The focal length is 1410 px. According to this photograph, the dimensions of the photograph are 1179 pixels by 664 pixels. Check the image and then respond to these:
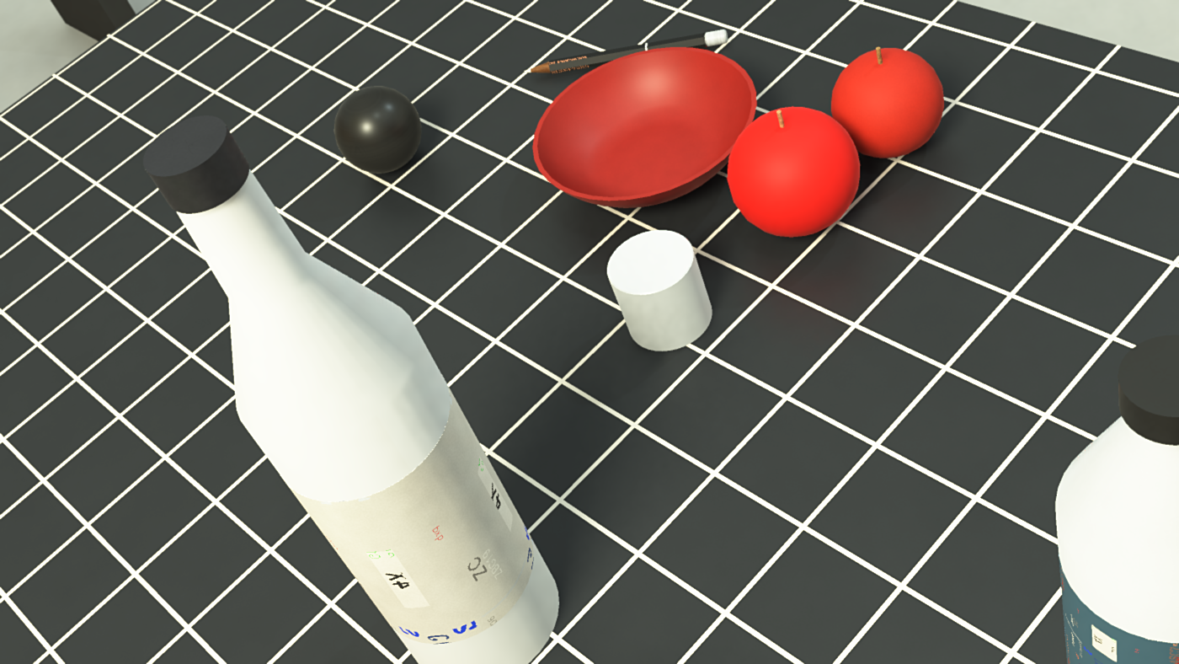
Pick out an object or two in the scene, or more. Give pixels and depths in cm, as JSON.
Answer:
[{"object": "bottle", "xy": [360, 421], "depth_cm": 52.1}, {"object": "cylinder", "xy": [660, 290], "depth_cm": 72.6}]

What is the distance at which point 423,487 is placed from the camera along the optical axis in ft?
1.824

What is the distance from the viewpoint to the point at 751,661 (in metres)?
0.621

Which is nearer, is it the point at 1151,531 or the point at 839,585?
the point at 1151,531

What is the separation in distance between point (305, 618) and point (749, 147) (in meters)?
0.336

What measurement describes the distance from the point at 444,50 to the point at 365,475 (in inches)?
21.48

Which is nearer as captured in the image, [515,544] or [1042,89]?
[515,544]

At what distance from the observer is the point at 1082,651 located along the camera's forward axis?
48.0cm

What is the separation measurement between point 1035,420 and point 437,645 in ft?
0.973

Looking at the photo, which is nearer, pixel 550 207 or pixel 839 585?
pixel 839 585

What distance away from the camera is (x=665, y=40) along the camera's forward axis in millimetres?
935

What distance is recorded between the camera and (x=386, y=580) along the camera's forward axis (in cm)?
58.9

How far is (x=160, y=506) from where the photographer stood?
789 millimetres

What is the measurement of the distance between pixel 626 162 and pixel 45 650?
431 mm

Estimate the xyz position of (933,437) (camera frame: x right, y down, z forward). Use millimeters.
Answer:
(164, 51, 674)

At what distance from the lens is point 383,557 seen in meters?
0.576

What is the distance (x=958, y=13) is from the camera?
2.894 ft

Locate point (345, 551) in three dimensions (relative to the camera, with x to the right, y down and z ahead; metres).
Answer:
(-0.101, 0.091, 0.582)
